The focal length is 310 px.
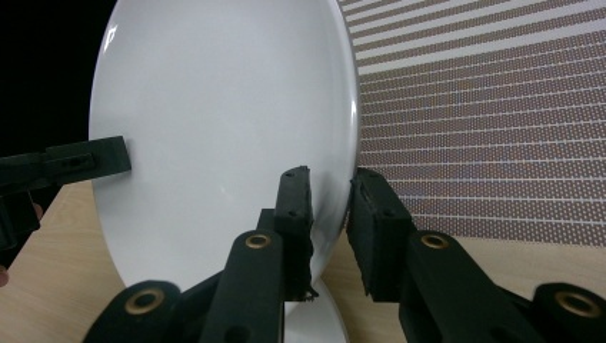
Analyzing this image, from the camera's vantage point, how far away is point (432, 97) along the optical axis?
0.795ft

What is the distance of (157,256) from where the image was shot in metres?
0.181

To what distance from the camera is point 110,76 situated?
0.206 metres

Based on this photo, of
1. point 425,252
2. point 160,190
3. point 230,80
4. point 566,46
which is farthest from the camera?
point 566,46

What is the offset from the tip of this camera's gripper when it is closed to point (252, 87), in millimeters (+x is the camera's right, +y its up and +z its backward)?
(-34, 49, -46)

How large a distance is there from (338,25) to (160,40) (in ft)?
0.472

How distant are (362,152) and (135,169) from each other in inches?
6.43

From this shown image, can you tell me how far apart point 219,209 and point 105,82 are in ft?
0.410

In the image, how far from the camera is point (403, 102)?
0.252m

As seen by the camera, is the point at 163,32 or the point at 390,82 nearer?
the point at 163,32

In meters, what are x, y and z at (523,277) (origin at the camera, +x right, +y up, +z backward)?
(0.114, -0.055, -0.159)

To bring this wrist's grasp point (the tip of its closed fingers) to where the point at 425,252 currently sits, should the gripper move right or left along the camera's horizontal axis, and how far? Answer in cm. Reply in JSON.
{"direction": "right", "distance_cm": 1.7}

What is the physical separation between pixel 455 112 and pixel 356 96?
0.166 m

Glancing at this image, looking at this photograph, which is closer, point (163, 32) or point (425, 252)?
point (425, 252)

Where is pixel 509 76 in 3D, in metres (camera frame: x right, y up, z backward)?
(0.149, 0.068, -0.221)

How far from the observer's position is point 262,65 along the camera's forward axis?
0.494 ft

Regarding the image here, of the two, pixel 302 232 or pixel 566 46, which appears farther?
pixel 566 46

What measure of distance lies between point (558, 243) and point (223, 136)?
7.26 inches

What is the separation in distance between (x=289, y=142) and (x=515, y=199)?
0.141 meters

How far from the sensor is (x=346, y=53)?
9.4cm

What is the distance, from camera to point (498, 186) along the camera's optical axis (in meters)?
0.187

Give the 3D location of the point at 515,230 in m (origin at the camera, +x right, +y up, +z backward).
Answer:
(0.118, -0.033, -0.171)

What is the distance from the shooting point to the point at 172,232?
0.595ft

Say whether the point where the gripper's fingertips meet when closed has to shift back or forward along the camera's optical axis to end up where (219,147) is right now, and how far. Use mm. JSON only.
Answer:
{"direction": "forward", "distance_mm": 58}

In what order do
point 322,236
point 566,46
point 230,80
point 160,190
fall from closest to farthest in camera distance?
point 322,236
point 230,80
point 160,190
point 566,46

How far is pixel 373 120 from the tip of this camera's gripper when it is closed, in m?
0.160

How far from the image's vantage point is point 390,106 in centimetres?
25.6
